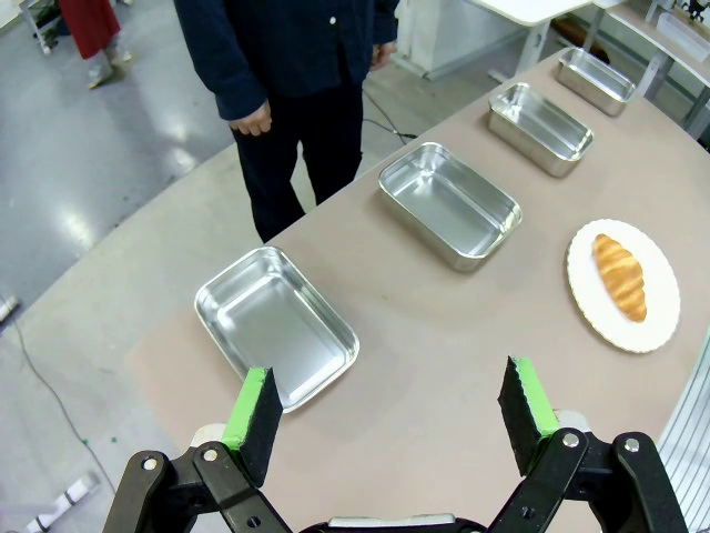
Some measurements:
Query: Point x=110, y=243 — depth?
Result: It's roughly 161.9 cm from the lens.
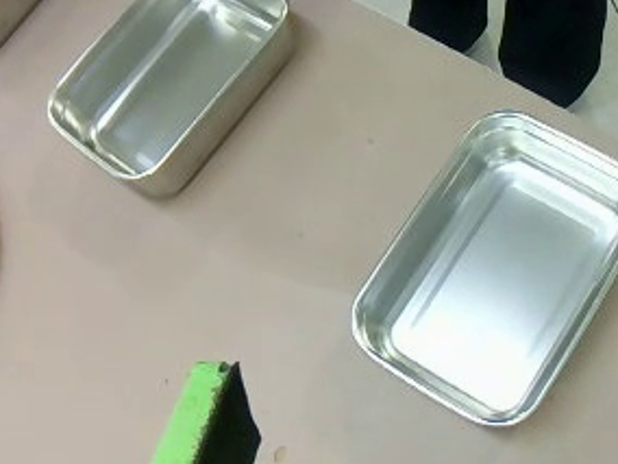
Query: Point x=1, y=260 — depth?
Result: It's roughly 61.7 cm from the lens.
